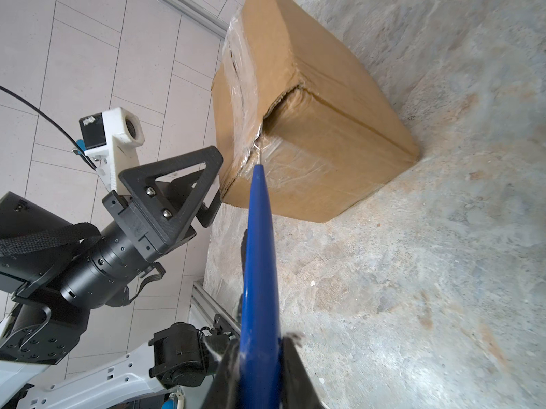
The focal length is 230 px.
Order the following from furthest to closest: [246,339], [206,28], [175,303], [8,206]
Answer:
[206,28] > [175,303] > [8,206] > [246,339]

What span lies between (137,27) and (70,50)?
17.1 centimetres

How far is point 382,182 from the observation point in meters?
0.258

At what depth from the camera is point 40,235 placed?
0.172 meters

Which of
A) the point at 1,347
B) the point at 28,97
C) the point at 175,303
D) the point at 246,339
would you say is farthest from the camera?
the point at 175,303

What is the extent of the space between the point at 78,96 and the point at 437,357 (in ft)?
2.638

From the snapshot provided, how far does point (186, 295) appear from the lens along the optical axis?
69.1 centimetres

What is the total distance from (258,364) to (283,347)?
14 mm

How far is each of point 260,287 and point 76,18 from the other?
79.7 centimetres

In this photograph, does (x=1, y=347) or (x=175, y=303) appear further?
(x=175, y=303)

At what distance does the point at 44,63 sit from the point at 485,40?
2.582 feet

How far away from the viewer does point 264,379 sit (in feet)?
0.210

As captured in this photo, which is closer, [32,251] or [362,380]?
[32,251]

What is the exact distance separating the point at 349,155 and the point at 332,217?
11.8cm

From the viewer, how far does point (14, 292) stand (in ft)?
0.612

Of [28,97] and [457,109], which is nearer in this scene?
[457,109]

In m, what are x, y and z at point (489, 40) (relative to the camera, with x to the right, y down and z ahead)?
(0.180, -0.128, 0.219)

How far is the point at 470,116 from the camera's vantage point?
21.7cm

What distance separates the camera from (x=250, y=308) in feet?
0.247

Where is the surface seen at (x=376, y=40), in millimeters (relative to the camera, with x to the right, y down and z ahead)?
(127, -190, 312)

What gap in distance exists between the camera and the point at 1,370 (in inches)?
7.77

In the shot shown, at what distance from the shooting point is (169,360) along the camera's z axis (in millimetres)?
338

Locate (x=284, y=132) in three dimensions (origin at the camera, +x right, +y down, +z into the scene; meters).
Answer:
(0.007, -0.047, 0.168)
